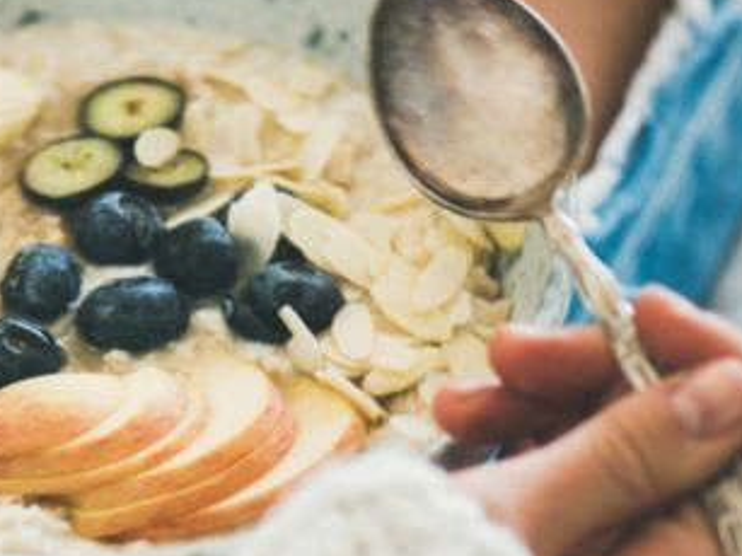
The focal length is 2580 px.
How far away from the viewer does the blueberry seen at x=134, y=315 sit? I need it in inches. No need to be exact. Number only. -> 19
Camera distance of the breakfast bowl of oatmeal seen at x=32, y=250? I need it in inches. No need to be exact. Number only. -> 20
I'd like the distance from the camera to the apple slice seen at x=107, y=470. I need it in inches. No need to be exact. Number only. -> 18
